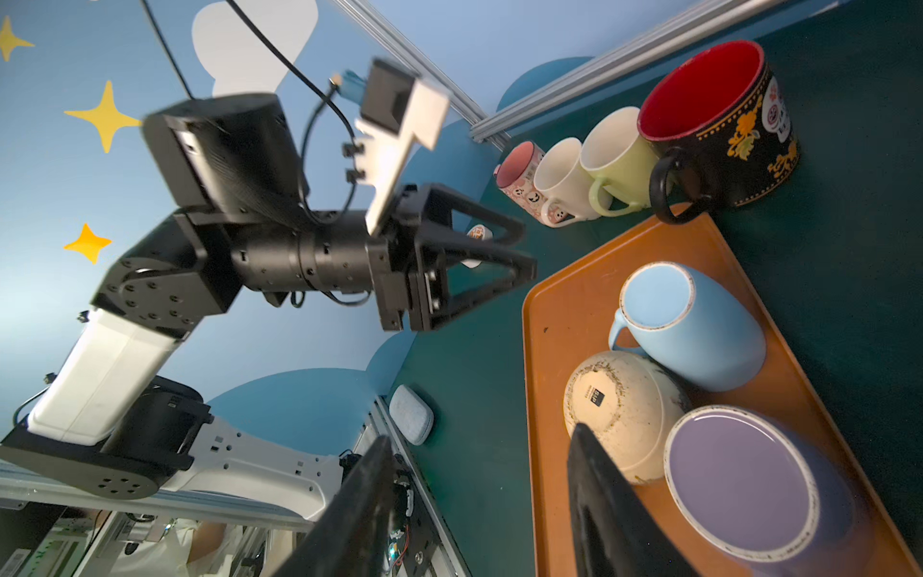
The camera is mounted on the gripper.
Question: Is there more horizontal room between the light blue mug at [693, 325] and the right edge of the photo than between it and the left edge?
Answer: No.

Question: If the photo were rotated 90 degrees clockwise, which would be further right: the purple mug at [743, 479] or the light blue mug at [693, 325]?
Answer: The light blue mug.

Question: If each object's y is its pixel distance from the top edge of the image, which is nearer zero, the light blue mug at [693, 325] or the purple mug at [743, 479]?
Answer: The light blue mug.

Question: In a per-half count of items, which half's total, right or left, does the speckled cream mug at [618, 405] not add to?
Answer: Left.

